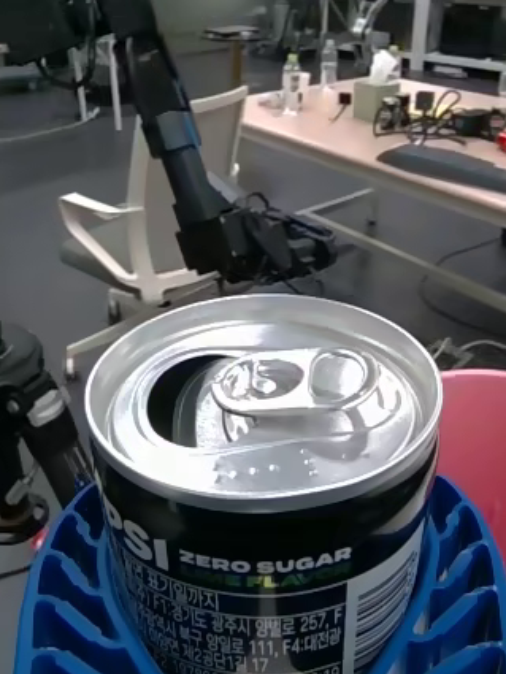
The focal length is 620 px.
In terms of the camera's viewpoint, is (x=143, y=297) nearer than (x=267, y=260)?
No

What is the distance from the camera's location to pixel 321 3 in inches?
253.74

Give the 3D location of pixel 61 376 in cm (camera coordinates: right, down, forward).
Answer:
(-65.6, 13.1, 217.8)

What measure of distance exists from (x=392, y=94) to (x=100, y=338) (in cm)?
130.0

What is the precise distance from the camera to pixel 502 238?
3.17m

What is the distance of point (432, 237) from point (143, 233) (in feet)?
6.42

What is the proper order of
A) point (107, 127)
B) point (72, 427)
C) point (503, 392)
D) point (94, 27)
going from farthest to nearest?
point (107, 127) > point (72, 427) > point (94, 27) > point (503, 392)

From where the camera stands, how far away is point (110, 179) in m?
3.86

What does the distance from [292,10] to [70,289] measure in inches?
224.90

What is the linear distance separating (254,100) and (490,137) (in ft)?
3.08

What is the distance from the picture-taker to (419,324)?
249.9 centimetres

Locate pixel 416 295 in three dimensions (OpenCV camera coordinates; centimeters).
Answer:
(71.5, -18.3, 269.6)

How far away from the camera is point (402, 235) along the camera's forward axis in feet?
10.70

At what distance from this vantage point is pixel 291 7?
22.989 feet

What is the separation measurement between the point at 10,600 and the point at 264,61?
6.53 m

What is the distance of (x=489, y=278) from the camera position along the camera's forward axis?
2.83m

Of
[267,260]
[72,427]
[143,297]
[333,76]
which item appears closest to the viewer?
[267,260]

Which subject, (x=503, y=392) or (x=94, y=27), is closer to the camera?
(x=503, y=392)

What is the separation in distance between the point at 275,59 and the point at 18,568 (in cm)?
654.0

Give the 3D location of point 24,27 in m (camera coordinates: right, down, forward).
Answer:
(-0.158, -0.213, 0.412)

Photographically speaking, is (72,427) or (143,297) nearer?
(72,427)

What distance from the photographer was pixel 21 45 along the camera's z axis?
41.7cm

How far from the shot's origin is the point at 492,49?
6.35m
